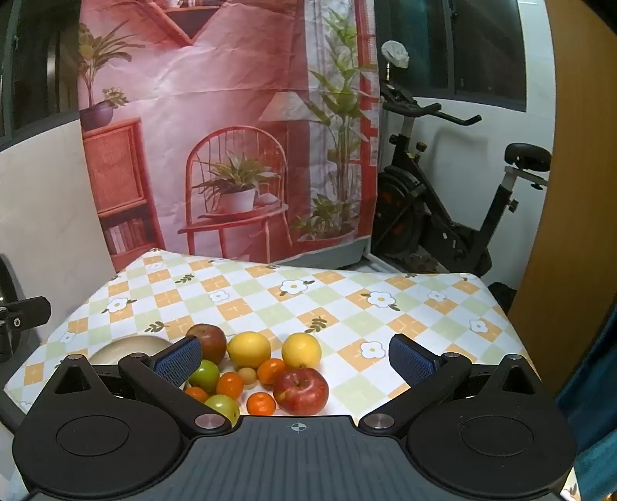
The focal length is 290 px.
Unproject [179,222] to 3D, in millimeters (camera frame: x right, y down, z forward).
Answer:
(-427, -172, 995)

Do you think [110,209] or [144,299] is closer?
[144,299]

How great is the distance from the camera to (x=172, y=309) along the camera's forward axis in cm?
54.3

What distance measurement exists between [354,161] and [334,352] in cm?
106.9

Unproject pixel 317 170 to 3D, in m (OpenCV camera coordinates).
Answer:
(0.100, -0.429, 1.203)

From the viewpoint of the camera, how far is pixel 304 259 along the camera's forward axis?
1.364m

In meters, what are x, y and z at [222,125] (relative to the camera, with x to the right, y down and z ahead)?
(-0.258, -0.511, 0.915)

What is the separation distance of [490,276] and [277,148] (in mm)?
1276

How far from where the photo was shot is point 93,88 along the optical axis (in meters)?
0.613

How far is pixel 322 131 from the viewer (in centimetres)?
112.4

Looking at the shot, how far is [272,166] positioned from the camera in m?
1.089

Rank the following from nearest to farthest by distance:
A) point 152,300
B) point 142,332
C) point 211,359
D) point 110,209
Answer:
point 211,359, point 142,332, point 152,300, point 110,209

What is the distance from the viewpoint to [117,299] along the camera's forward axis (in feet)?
1.862

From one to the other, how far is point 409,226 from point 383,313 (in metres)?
1.029

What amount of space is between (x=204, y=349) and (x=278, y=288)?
0.249 m

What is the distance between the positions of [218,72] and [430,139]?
1.198 metres

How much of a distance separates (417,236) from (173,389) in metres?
1.488

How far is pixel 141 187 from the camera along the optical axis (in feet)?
2.821

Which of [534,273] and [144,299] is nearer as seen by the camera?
[144,299]

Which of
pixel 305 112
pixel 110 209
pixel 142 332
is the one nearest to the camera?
pixel 142 332

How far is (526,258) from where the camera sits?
108.0 centimetres

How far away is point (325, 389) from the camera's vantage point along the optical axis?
0.323 m

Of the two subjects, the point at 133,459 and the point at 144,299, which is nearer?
the point at 133,459
